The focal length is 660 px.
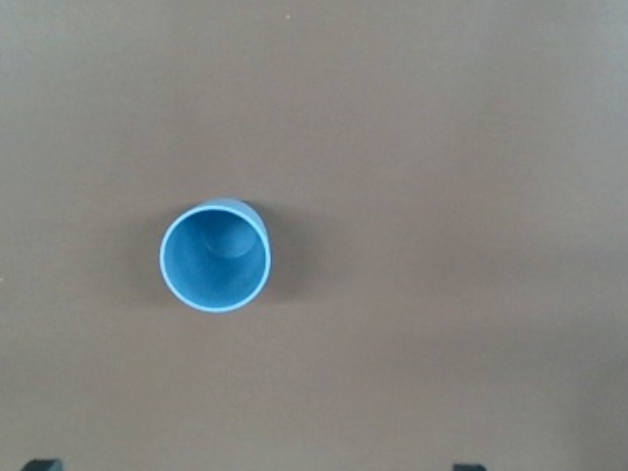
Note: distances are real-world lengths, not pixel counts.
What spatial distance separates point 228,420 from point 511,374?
0.262 metres

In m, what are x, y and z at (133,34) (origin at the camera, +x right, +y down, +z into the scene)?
(-0.147, -0.164, 0.535)

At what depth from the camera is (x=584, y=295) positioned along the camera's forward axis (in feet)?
1.931

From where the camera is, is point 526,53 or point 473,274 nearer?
point 526,53

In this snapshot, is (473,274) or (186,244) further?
(473,274)

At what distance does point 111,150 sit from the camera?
1.812 feet

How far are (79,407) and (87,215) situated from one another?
179mm

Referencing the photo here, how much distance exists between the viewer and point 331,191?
56.4 cm

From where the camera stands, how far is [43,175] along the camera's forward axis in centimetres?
55.5

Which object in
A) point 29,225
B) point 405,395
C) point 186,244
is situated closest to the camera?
point 186,244

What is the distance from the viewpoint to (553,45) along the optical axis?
545mm

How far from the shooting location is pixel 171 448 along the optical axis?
607 millimetres

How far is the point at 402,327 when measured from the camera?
1.934 ft

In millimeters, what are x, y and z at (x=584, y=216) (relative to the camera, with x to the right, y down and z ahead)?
(235, -16, 574)

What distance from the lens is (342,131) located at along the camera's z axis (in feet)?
1.819

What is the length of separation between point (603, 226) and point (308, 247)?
0.258 metres

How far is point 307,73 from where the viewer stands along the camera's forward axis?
1.787ft

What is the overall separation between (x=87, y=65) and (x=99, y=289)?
19.1 centimetres

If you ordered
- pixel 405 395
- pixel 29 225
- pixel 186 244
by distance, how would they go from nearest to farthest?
pixel 186 244, pixel 29 225, pixel 405 395

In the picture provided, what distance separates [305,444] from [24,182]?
1.121 ft

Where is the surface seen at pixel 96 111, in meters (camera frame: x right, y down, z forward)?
(-0.181, -0.103, 0.546)

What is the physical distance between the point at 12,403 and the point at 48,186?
0.205 metres
